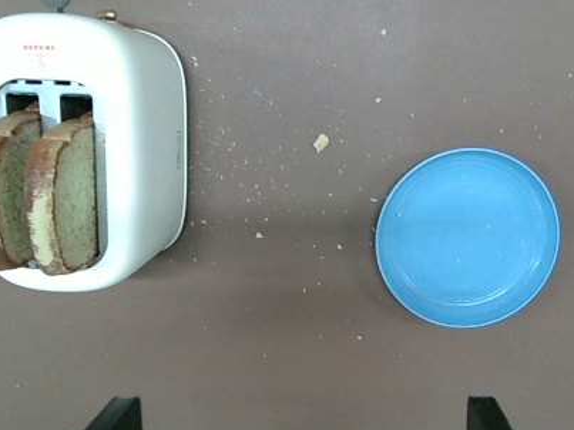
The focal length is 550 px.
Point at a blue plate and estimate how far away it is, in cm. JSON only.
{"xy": [467, 239], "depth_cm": 60.9}
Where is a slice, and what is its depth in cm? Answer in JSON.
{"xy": [61, 214], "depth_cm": 37.9}
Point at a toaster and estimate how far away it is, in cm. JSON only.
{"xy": [100, 66], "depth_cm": 42.0}
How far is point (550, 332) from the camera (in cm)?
63.6
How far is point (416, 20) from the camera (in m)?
0.571
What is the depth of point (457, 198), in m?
0.600
